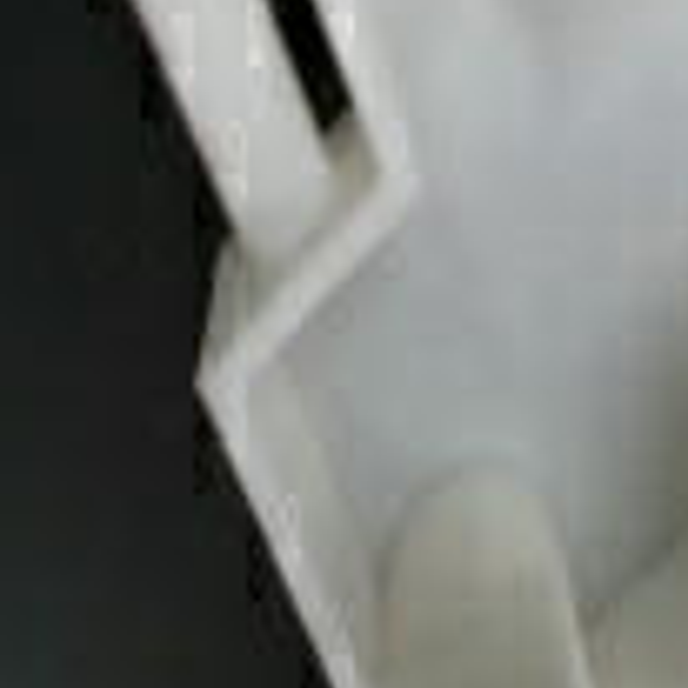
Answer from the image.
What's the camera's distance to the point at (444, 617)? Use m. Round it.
0.16 meters.
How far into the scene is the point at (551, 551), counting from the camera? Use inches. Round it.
7 inches.
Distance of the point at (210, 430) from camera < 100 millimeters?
No.
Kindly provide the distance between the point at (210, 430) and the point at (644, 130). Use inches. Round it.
3 inches.
